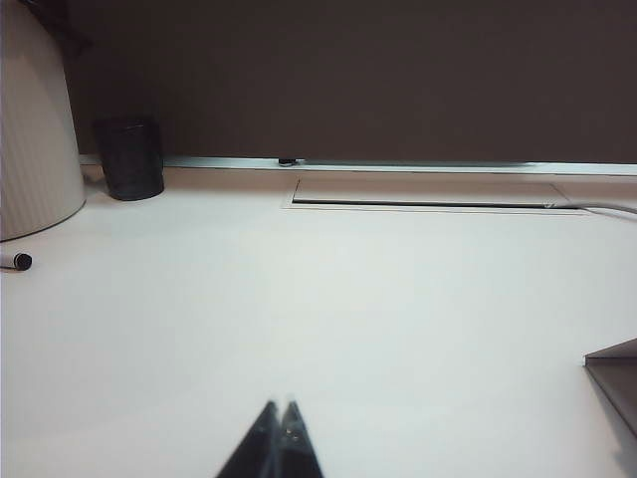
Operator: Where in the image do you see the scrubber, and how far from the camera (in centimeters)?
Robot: I don't see a scrubber.
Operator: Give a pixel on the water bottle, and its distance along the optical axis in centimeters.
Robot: This image doesn't seem to have a water bottle in it.
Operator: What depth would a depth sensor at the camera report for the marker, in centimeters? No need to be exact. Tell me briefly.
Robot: Looking through the camera, the marker is about 44 centimetres away.
